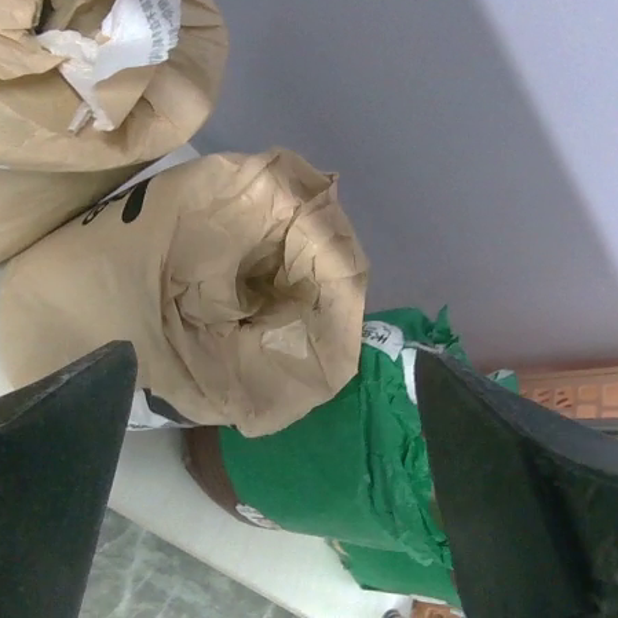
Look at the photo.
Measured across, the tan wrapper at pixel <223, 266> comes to 81 mm.
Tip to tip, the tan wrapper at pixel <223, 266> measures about 152 mm.
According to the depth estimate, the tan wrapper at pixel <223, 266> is 176 mm from the camera.
